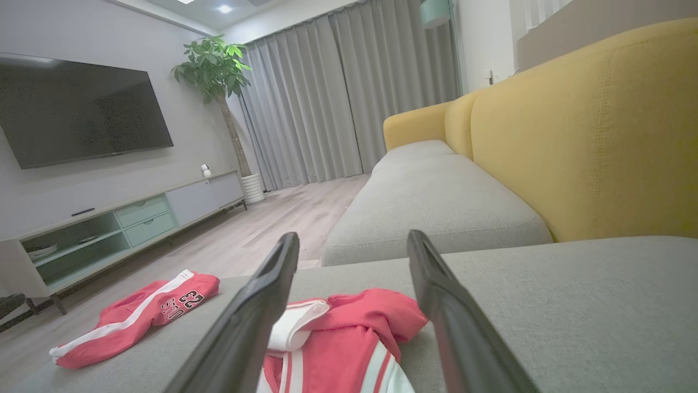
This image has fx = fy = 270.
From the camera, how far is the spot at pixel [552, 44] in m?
From where the picture was taken, the spot at pixel [552, 44] is about 1.12 m away.

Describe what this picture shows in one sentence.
A gripper's two dark fingers reach over red and white clothing on a grey sofa seat in a living room.

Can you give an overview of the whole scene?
This is a living room seen from low over a sofa with grey seats and a yellow back, where red and white garments are lying. A large dark television hangs on the left wall above a long low cabinet, with a leafy potted plant in the corner. Grey curtains cover the far side of the room, and the floor is pale wood-look planking.

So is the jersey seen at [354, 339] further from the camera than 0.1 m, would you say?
yes

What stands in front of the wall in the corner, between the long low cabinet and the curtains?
A tall potted plant

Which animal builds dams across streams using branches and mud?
The beaver builds dams from branches and mud.

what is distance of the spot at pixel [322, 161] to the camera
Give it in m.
The camera sees the spot at pixel [322, 161] at a depth of 4.06 m.

